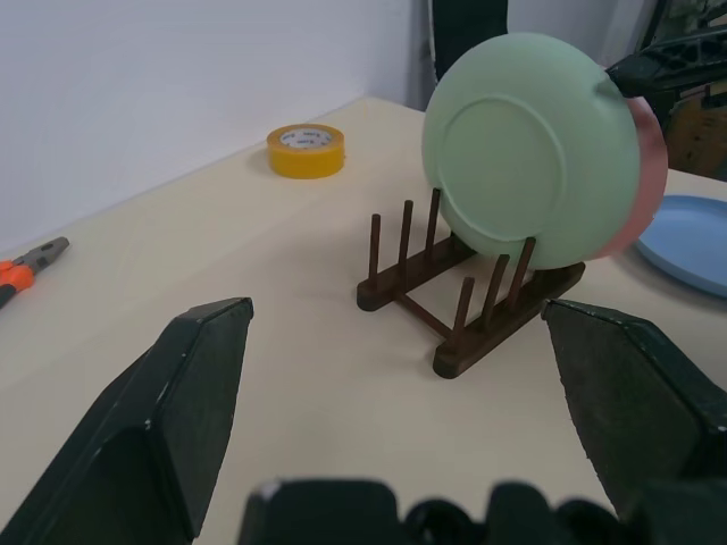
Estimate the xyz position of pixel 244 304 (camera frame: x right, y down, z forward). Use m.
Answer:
(-0.025, 0.007, 0.099)

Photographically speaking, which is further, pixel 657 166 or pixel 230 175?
pixel 230 175

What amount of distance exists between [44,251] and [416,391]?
1.227 feet

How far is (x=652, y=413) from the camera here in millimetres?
68

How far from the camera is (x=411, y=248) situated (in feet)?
1.486

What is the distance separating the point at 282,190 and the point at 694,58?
418mm

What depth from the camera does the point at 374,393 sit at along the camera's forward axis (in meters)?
0.326

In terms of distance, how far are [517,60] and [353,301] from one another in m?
0.224

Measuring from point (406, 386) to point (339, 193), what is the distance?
291 millimetres

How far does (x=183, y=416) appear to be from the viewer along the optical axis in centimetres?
6.5

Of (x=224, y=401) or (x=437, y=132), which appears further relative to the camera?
(x=437, y=132)

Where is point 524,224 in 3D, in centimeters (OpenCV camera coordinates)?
(12.2, -3.8, 33.1)

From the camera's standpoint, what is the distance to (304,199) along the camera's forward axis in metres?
0.537

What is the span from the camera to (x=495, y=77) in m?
0.304

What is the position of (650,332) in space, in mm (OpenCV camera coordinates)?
(49, 10, 75)

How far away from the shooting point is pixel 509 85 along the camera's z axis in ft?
0.979

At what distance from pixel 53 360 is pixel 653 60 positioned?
466 millimetres

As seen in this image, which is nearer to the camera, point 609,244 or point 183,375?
point 183,375

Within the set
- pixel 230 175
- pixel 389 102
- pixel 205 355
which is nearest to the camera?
pixel 205 355

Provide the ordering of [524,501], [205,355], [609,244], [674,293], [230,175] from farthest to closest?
[230,175]
[674,293]
[609,244]
[205,355]
[524,501]

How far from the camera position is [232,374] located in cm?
8.7

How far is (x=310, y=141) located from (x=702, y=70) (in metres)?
0.431

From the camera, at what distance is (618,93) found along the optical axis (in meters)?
0.273
